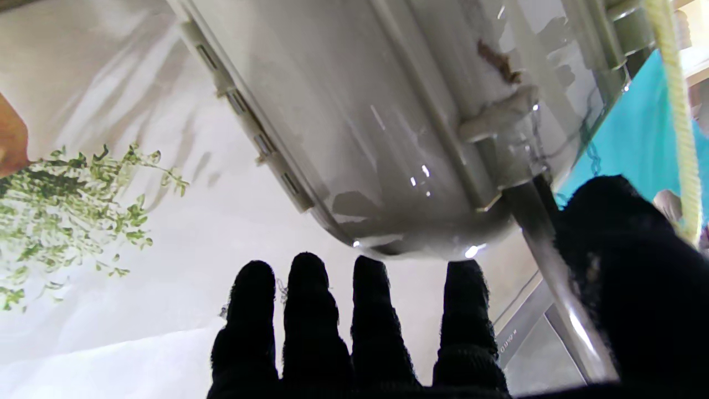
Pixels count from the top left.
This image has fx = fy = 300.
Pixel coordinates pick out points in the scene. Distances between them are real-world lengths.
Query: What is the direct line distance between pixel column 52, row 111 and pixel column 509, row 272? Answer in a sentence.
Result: The distance is about 53.8 centimeters.
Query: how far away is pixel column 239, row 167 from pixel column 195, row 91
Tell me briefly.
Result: 7.7 centimeters or so.
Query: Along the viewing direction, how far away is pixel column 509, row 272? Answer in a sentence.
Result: The depth is 43.9 centimeters.
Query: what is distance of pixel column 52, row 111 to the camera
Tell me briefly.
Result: About 23.7 centimeters.
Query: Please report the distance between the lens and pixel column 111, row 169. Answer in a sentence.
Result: Its depth is about 25.3 centimeters.
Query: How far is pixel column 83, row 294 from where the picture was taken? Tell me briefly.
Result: 25.2 centimeters.
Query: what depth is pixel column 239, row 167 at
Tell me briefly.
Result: Roughly 29.4 centimeters.
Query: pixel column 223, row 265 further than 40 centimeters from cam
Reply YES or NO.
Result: NO.
